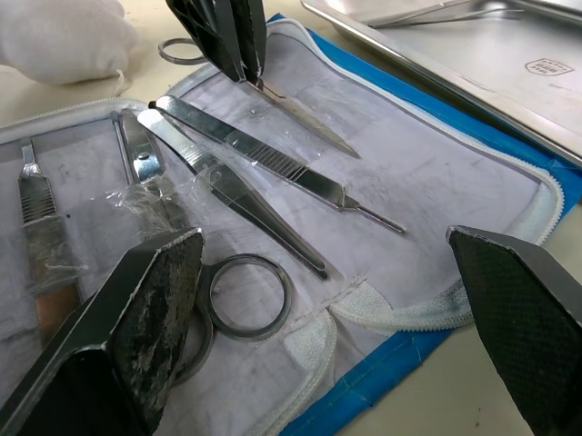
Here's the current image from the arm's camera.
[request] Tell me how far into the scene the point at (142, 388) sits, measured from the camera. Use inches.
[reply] 2.5 inches
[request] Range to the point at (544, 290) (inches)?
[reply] 2.4 inches
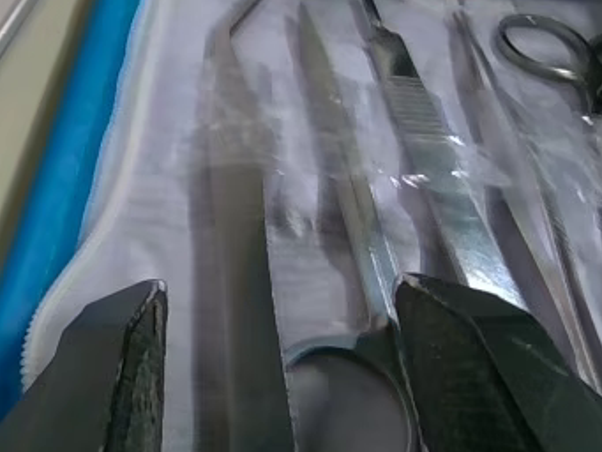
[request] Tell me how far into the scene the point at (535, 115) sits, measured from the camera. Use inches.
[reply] 6.3 inches
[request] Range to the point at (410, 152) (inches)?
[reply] 5.3 inches
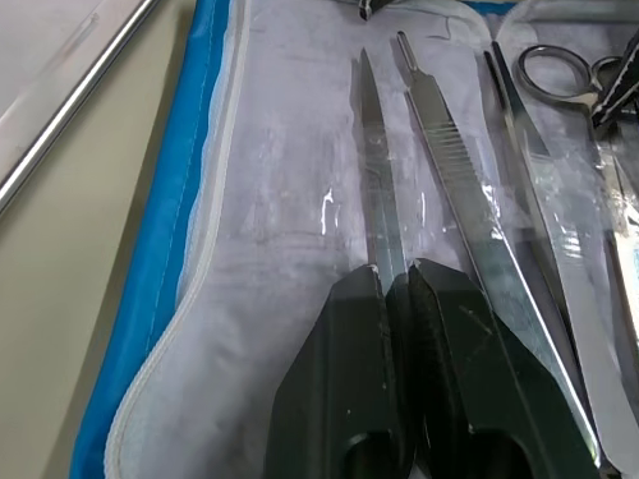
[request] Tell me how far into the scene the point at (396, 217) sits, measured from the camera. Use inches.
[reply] 4.4 inches
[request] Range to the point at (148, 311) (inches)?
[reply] 3.9 inches
